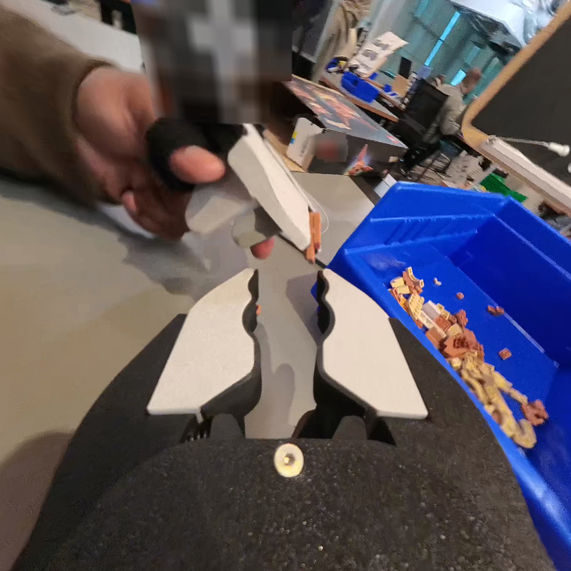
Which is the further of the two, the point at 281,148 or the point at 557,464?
the point at 281,148

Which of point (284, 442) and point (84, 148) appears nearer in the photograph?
point (284, 442)

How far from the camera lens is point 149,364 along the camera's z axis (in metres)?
0.073

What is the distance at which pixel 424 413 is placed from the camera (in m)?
0.062

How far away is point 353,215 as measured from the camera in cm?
40.3

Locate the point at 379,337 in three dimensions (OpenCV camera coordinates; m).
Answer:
(0.033, 0.018, 0.085)

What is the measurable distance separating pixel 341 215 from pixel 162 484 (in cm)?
38.6

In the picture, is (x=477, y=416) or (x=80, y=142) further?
(x=80, y=142)

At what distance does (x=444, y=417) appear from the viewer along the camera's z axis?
0.201 feet

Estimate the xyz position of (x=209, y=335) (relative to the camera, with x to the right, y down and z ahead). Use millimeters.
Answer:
(-26, 17, 84)

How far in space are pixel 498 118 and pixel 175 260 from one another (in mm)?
531

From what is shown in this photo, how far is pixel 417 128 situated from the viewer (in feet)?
10.110

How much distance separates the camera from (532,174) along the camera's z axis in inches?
14.35

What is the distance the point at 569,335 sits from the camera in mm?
286

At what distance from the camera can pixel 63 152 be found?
15.4 centimetres

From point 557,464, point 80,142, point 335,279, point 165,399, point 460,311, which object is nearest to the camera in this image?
point 165,399

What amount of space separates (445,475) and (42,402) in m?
0.175

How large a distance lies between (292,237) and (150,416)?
0.090 meters

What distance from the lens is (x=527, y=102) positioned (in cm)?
37.1

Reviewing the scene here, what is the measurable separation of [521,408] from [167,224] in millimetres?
338

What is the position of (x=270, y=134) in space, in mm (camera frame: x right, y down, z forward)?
(-28, -287, 475)

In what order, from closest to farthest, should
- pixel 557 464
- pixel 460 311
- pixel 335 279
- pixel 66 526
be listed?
pixel 66 526, pixel 335 279, pixel 557 464, pixel 460 311
